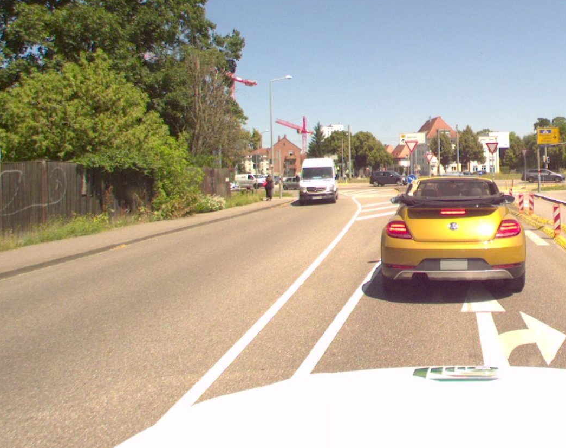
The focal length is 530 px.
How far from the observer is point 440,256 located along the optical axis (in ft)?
18.9

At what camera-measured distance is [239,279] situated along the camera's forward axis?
860cm

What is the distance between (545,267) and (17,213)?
12851 millimetres

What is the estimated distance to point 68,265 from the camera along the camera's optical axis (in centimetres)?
1218

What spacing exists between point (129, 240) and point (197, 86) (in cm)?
1664

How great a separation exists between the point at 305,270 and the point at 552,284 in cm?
394

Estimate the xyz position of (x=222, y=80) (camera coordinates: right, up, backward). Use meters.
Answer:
(-3.01, 7.78, -30.56)

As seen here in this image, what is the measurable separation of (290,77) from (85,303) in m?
42.0

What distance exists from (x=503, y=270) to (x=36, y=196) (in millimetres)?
13485

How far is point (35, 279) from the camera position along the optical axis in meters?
10.9

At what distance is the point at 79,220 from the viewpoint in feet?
56.7

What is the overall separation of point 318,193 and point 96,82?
1146cm

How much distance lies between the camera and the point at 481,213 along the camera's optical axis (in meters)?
5.84

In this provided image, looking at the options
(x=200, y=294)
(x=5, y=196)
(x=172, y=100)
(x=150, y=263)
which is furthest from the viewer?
(x=172, y=100)

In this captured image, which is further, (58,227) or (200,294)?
(58,227)

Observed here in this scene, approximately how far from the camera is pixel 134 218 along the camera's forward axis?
21.0 metres

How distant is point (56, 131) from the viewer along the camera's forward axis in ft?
76.6

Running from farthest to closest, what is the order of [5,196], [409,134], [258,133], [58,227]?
[258,133], [409,134], [58,227], [5,196]

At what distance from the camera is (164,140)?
24264mm

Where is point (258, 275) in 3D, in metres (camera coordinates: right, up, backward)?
(-0.27, -0.76, -8.81)

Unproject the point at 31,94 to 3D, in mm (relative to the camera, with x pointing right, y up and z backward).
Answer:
(-8793, 4885, -22983)

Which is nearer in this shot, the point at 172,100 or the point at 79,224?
the point at 79,224

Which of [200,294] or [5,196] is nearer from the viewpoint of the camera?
[200,294]
